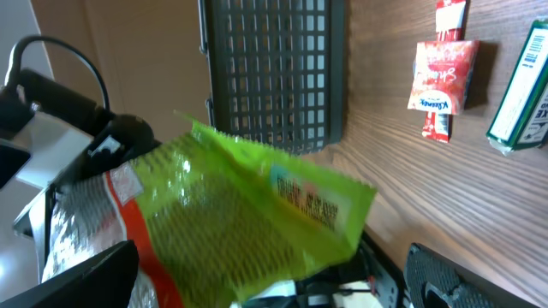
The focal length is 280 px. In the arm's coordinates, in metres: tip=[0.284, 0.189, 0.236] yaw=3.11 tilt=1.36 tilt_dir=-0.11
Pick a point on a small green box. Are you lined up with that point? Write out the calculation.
Small green box: pixel (518, 129)
Going straight down, the gripper lands: right of the picture
Error right in the picture: about -0.090 m
Error up in the picture: about 0.008 m
Picture right, in the arm's axes = (cos(yaw), sin(yaw)) = (cos(3.11), sin(3.11)) = (-1.000, 0.032)
Picture up, in the arm's axes = (-sin(yaw), cos(yaw)) = (-0.032, -1.000)
Move = error right * picture right + error up * picture up = -0.090 * (-1.000, 0.032) + 0.008 * (-0.032, -1.000) = (0.090, -0.011) m
Target = tip + move = (0.284, 0.189) + (0.090, -0.011) = (0.374, 0.178) m
Length of the move = sqrt(0.090^2 + (-0.011)^2) = 0.091 m
Lined up (within 0.02 m)? 0.091 >= 0.02, so no
